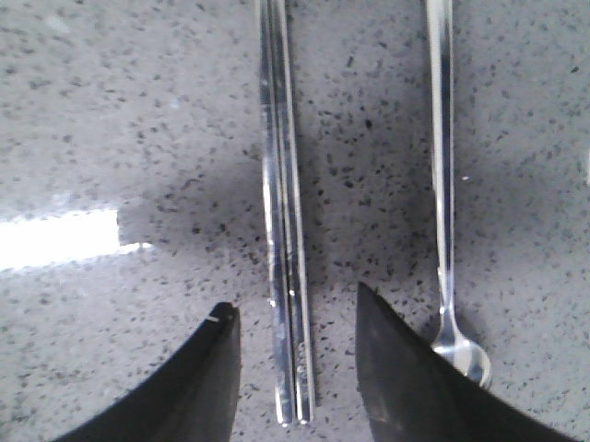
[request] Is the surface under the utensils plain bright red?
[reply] No, it's speckled grey.
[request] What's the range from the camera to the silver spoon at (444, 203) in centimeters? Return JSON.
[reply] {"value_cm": 15.7}
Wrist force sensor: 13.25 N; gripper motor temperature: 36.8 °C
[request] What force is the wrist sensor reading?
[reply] 13.25 N
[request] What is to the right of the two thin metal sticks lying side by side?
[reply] A spoon
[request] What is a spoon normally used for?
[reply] Eating or stirring food
